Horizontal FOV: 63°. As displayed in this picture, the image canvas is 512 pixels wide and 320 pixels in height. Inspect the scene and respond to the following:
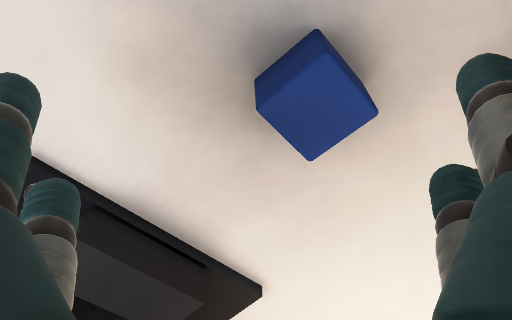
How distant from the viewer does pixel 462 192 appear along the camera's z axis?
0.122 meters

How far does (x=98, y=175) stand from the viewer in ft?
0.692

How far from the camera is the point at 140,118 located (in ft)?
0.633

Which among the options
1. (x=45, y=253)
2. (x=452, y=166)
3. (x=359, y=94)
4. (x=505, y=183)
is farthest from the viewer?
(x=359, y=94)

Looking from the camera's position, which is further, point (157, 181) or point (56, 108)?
point (157, 181)

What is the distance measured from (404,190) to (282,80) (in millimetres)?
105

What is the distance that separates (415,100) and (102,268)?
0.171m

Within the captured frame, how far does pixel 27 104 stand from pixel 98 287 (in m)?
0.137

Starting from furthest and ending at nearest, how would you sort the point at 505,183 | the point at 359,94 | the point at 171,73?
the point at 171,73, the point at 359,94, the point at 505,183

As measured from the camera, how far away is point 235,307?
265mm

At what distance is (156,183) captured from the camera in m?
0.215

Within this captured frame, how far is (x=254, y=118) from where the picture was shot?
0.639ft

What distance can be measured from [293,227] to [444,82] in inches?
4.30

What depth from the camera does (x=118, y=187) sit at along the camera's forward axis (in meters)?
0.216

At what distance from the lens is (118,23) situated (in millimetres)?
167

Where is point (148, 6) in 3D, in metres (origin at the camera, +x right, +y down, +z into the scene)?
(-0.043, -0.061, 0.164)

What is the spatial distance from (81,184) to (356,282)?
177 millimetres

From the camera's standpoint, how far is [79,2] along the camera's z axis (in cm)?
16.2

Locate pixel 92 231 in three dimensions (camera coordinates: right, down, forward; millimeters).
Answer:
(-80, 35, 203)

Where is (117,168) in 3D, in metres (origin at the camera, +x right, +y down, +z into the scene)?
(-0.070, 0.004, 0.209)

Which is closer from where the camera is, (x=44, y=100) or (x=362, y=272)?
(x=44, y=100)

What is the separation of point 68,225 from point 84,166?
0.305 ft

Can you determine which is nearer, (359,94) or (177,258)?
(359,94)
